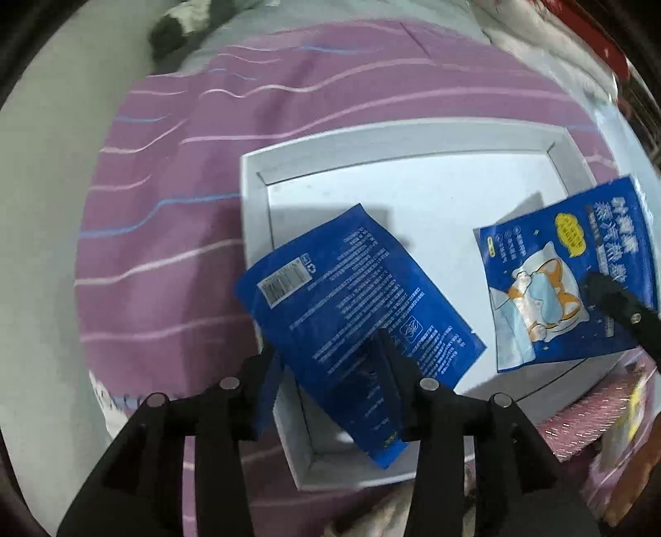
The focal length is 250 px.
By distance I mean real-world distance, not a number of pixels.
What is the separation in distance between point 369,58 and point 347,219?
0.481 feet

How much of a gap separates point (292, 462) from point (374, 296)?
0.089m

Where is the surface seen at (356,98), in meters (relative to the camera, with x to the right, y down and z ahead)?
(0.020, -0.120, 0.146)

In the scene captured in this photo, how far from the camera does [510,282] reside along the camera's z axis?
0.124 meters

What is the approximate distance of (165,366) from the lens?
0.354 ft

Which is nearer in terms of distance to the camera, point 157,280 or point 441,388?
point 441,388

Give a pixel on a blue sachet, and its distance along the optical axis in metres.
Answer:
(355, 322), 0.110 metres

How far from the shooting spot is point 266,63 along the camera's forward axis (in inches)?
5.77

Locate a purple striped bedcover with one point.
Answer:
(165, 248)

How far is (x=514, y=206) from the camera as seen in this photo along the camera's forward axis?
0.458 ft

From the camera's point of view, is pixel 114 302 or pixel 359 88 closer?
pixel 114 302

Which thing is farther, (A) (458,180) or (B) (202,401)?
(A) (458,180)

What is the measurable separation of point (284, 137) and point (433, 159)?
0.101 metres

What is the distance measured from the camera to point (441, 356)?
0.118 metres

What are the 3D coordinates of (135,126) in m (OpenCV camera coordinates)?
(-0.180, -0.136, 0.156)

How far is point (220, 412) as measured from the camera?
0.062 meters

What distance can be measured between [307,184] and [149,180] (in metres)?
0.106

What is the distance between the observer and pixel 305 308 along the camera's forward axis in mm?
106

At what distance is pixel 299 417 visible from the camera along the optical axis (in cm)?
11.7

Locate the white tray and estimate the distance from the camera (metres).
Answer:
(413, 136), 0.131 metres
